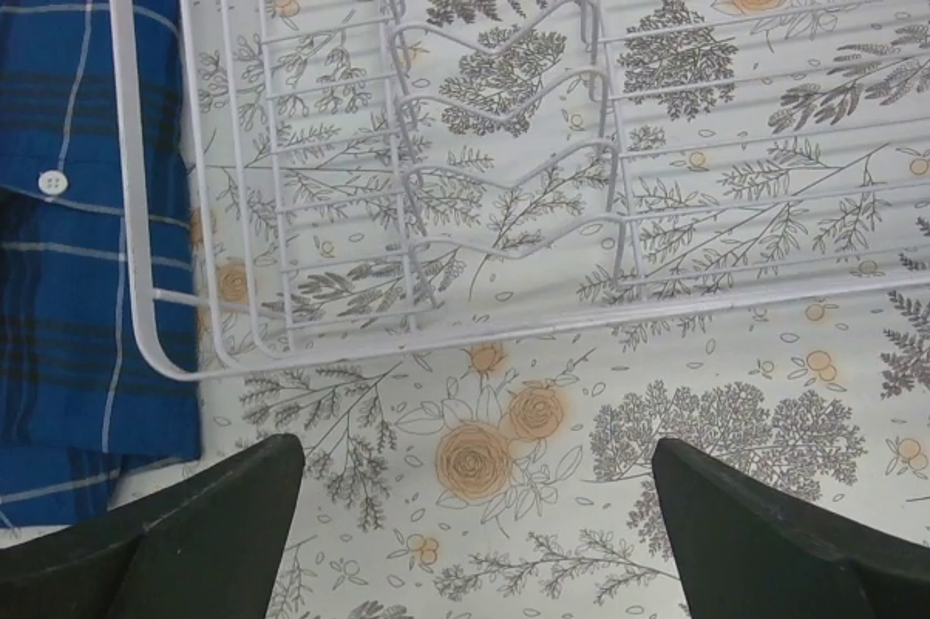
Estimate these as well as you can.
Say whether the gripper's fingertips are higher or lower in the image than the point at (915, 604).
higher

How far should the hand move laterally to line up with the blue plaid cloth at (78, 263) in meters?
0.204 to the left

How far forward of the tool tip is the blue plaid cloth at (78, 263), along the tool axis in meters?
0.154

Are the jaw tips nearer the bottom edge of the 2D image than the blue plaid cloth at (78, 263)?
yes

